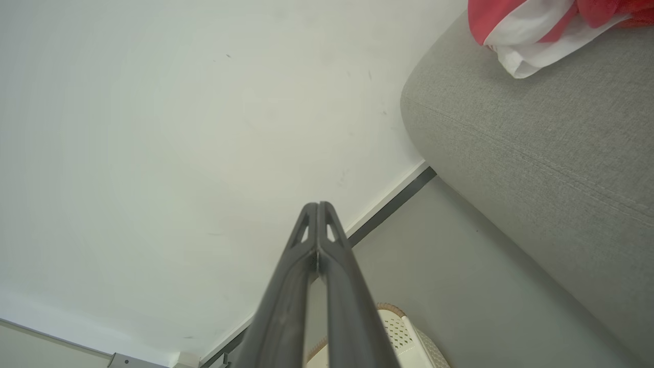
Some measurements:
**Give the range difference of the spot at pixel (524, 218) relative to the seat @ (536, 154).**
Looks like 0.033 m.

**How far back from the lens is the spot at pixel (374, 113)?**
It's about 0.591 m away.

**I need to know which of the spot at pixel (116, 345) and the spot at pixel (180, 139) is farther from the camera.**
The more distant is the spot at pixel (116, 345).

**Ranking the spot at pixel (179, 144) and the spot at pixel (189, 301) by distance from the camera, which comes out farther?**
The spot at pixel (189, 301), by depth.

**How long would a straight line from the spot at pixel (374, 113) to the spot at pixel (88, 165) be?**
That's roughly 0.672 m.

